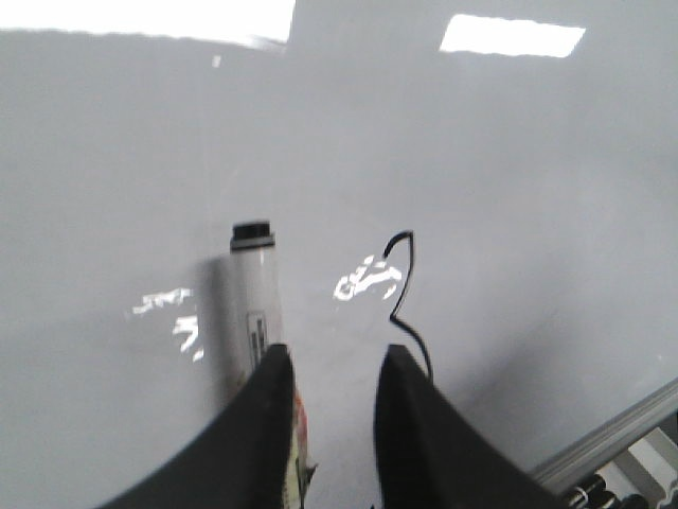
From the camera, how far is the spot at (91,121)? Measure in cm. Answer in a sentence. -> The spot at (91,121) sits 16.6cm from the camera.
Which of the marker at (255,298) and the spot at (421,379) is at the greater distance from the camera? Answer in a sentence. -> Ranking the marker at (255,298) and the spot at (421,379) by depth, the farther comes out as the marker at (255,298).
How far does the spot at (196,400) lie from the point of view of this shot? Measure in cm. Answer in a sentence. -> In this image, the depth of the spot at (196,400) is roughly 18.1cm.
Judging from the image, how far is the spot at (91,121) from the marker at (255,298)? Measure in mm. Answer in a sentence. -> Measured point to point, the spot at (91,121) and the marker at (255,298) are 76mm apart.
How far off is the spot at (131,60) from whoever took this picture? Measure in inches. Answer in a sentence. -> Looking through the camera, the spot at (131,60) is about 6.8in away.
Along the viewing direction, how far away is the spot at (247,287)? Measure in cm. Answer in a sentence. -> The depth of the spot at (247,287) is 16.9cm.
